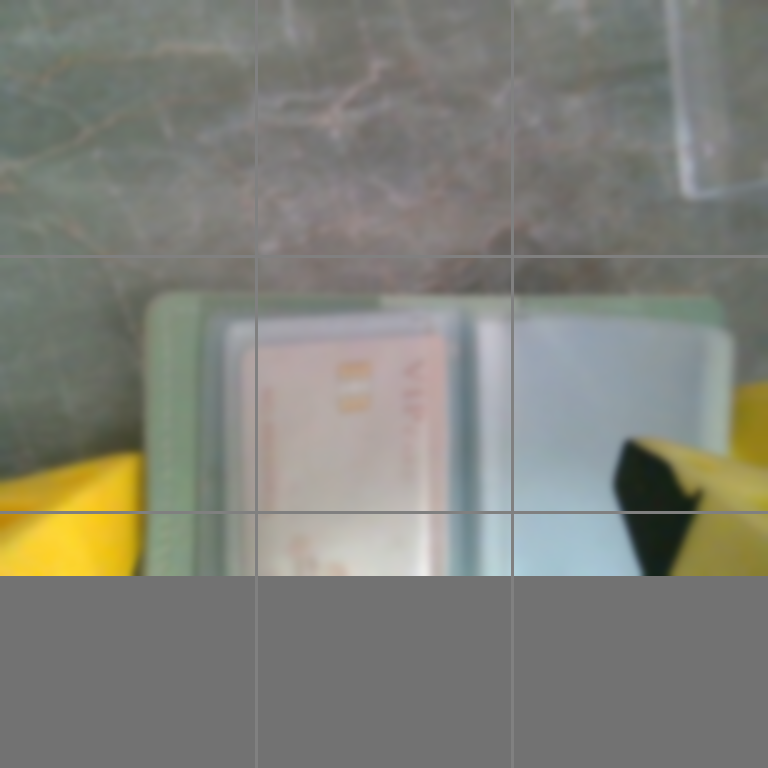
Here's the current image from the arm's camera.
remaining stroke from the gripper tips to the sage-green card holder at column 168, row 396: 1.3 centimeters.
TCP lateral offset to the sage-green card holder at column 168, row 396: Left 4.8 centimeters.
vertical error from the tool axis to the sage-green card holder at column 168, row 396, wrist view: Up 0.6 centimeters.
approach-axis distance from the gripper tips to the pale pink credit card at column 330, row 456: 1.0 centimeters.
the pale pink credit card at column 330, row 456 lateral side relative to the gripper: Left.
